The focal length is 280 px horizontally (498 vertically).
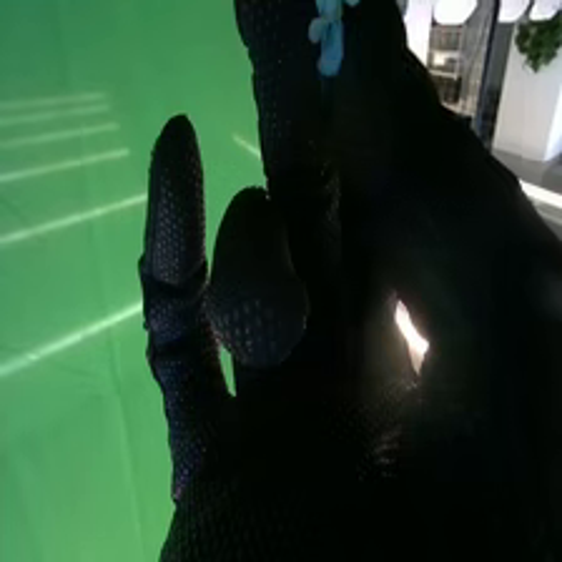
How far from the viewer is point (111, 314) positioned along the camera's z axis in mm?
716

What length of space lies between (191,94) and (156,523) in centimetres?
75.5

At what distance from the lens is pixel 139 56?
63.9cm

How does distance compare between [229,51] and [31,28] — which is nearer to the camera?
[31,28]

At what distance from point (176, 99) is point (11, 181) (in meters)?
0.342

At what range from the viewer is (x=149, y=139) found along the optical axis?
67.9cm

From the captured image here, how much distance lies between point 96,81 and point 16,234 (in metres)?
0.243

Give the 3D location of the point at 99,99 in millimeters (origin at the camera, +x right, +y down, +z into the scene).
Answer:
(-403, -220, 612)

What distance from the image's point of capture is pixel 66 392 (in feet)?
2.293

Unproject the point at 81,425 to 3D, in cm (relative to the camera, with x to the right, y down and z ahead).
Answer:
(-53.0, 21.6, 73.6)

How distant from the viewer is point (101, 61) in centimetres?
60.3

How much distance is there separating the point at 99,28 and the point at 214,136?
0.279m

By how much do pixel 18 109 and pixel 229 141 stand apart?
0.441 m

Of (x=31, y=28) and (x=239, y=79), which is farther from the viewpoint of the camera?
(x=239, y=79)

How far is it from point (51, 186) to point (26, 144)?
5.8 cm

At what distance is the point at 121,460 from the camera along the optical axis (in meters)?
0.815

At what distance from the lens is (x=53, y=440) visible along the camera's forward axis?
2.328 ft

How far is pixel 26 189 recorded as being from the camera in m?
0.578

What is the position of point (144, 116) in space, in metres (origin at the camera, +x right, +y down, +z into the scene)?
(-0.330, -0.215, 0.666)

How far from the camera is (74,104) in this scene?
591 millimetres
